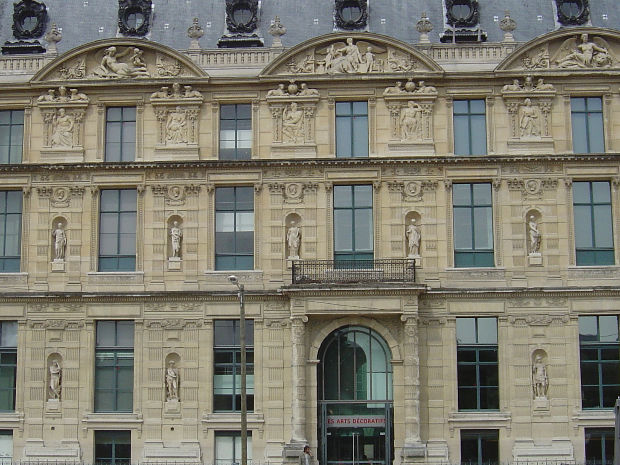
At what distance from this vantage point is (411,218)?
44.3 m

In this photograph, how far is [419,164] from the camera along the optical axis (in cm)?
4453

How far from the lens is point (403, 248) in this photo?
44002 millimetres

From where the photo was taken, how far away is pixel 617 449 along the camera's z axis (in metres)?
34.5

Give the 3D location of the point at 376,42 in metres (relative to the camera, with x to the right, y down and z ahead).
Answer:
(2.74, -7.82, 45.48)

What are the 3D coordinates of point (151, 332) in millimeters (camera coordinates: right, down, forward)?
(-6303, 3955, 43866)

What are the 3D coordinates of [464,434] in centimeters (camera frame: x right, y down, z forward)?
(597, 778, 4318)

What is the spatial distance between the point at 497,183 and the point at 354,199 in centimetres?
571

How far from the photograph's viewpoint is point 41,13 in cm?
4827

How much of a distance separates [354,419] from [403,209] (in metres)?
8.51

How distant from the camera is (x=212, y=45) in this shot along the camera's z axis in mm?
47433

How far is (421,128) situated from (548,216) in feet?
20.1

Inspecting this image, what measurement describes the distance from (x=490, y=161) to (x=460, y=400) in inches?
375

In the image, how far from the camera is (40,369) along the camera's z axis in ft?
144

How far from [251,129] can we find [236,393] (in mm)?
10706

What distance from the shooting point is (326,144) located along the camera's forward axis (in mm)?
44847

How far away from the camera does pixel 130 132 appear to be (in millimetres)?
45407

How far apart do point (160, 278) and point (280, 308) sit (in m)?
5.02
